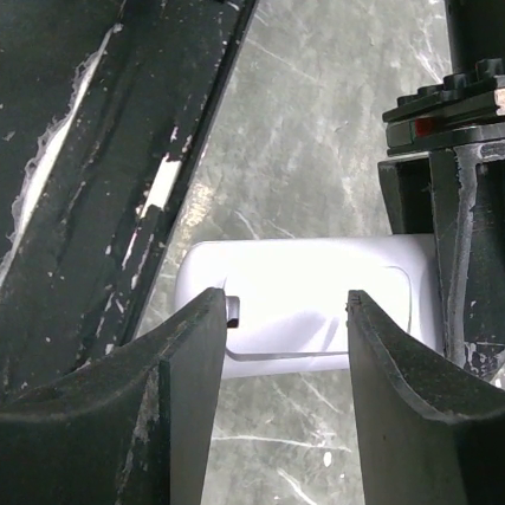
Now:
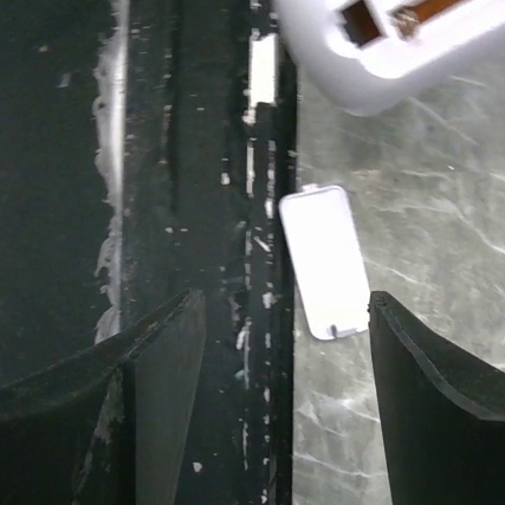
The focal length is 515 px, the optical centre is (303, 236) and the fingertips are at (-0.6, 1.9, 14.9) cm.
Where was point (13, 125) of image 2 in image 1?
out of view
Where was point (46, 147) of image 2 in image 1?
out of view
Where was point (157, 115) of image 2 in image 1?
[73, 186]
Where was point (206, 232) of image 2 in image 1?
[78, 284]
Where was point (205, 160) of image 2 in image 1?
[98, 231]
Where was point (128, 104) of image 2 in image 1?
[52, 170]
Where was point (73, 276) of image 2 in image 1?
out of view
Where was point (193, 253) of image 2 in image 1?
[62, 297]
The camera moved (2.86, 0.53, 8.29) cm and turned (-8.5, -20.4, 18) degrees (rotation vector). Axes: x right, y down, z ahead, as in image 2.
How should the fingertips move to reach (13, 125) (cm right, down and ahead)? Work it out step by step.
Match in image 1: out of view, so can't triangulate
Estimated depth ≈ 20.3 cm
Right of the camera ≈ -11.6 cm
Down from the camera ≈ -4.4 cm
From the fingertips = (right, down, depth) - fingertips = (-11.6, -4.4, 20.3) - (-0.6, 1.9, 14.9) = (-11.0, -6.3, 5.4) cm
Between the fingers? no
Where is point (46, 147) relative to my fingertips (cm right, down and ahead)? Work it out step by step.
Match in image 1: out of view, so can't triangulate
Estimated depth ≈ 20.4 cm
Right of the camera = (x - centre x) * depth / focal length = (46 - 303) * 20.4 / 515 = -10.2 cm
Down from the camera = (y - centre y) * depth / focal length = (147 - 236) * 20.4 / 515 = -3.5 cm
From the fingertips = (right, down, depth) - fingertips = (-10.2, -3.5, 20.4) - (-0.6, 1.9, 14.9) = (-9.6, -5.4, 5.5) cm
Between the fingers? no
